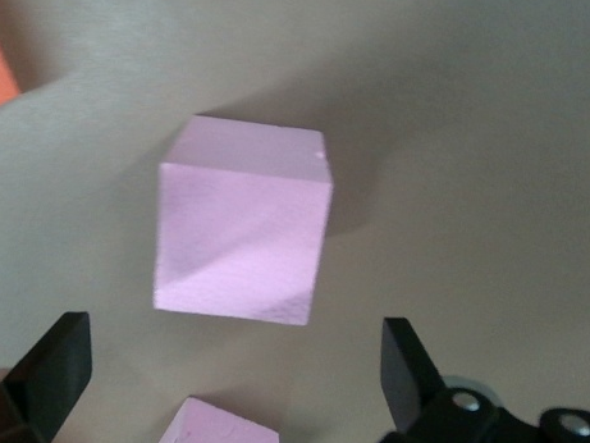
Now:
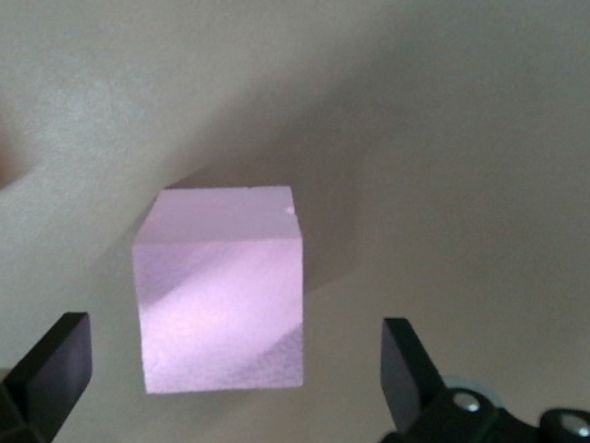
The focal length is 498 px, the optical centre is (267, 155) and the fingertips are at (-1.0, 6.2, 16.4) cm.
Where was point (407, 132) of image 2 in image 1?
[448, 96]
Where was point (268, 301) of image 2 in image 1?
[287, 239]
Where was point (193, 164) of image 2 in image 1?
[228, 94]
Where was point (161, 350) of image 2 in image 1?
[175, 269]
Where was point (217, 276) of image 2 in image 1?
[242, 207]
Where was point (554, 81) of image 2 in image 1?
out of view
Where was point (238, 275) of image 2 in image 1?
[262, 210]
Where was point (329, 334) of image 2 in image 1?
[335, 282]
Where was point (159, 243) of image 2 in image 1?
[188, 166]
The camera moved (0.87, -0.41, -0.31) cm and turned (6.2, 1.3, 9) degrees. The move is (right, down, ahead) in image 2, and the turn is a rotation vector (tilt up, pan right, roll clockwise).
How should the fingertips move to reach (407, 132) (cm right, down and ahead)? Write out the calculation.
In image 1: (448, 96)
Lens distortion: small
Without the rotation = (448, 96) rotated by (-6.2, -1.3, -9) degrees = (427, 124)
Parallax in x = 427 − 407 = 20 px
Pixels from centre = 427 − 267 = 160 px
Depth = (focal length × move right − pixels from centre × move ahead) / parallax = (498 × 0.87 − 160 × (-0.31)) / 20 = (433.26 − (-49.6)) / 20 = 482.86 / 20 = 24.1 cm
Right of the camera = (x − centre x) × depth / focal length = (407 − 267) × 24.1 / 498 = 6.8 cm
Down from the camera = (y − centre y) × depth / focal length = (132 − 155) × 24.1 / 498 = -1.1 cm
From the fingertips = (right, down, depth) − fingertips = (6.8, -1.1, 24.1) − (-1.0, 6.2, 16.4) = (7.8, -7.3, 7.7) cm
Is that point where the fingertips would close? no
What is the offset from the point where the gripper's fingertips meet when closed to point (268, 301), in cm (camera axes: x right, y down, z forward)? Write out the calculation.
In image 1: (287, 239)
Lens distortion: small
Without the rotation = (287, 239) rotated by (-6.2, -1.3, -9) degrees = (294, 292)
Parallax in x = 294 − 268 = 26 px
Pixels from centre = 294 − 267 = 27 px
Depth = (focal length × move right − pixels from centre × move ahead) / parallax = (498 × 0.87 − 27 × (-0.31)) / 26 = (433.26 − (-8.37)) / 26 = 441.63 / 26 = 17.0 cm
Right of the camera = (x − centre x) × depth / focal length = (268 − 267) × 17.0 / 498 = 0.0 cm
Down from the camera = (y − centre y) × depth / focal length = (301 − 155) × 17.0 / 498 = 5.0 cm
From the fingertips = (right, down, depth) − fingertips = (0.0, 5.0, 17.0) − (-1.0, 6.2, 16.4) = (1.0, -1.2, 0.6) cm
Is that point where the fingertips would close? maybe
